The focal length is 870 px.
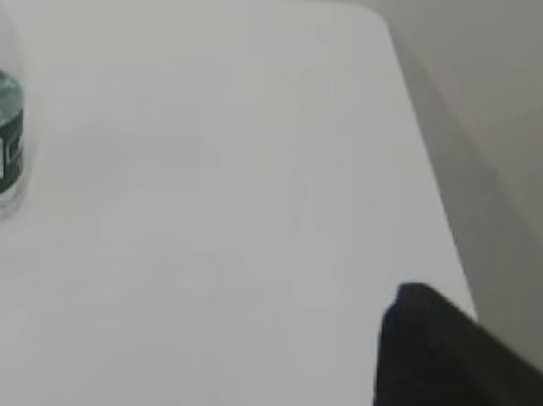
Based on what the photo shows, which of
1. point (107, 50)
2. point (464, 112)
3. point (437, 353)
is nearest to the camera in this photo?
point (437, 353)

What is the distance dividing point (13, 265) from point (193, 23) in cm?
28.4

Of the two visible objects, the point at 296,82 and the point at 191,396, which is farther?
the point at 296,82

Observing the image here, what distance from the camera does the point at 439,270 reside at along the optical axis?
1.784 feet

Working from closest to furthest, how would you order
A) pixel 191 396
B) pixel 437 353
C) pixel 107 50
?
pixel 437 353, pixel 191 396, pixel 107 50

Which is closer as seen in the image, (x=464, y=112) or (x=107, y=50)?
(x=107, y=50)

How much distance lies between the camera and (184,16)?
0.69 meters

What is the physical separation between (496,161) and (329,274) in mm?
445

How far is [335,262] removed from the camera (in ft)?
1.75

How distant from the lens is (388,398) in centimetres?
11.8

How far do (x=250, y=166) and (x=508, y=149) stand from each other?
0.41m

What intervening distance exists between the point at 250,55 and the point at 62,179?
0.20m

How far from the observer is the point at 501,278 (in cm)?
106.9

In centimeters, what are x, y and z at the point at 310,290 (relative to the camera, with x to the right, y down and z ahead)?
(2.2, 5.0, 51.3)

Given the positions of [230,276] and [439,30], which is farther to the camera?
[439,30]

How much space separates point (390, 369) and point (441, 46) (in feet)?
2.35

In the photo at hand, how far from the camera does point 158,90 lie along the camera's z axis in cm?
61.7

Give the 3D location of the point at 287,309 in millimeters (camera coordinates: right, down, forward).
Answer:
(8, 60, 499)

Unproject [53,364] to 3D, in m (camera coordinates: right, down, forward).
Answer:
(-0.111, 0.083, 0.442)

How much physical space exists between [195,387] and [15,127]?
0.17 meters

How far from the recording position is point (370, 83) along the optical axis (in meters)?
0.67

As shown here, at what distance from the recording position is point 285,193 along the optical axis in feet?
1.86

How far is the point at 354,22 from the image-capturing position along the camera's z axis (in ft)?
2.39
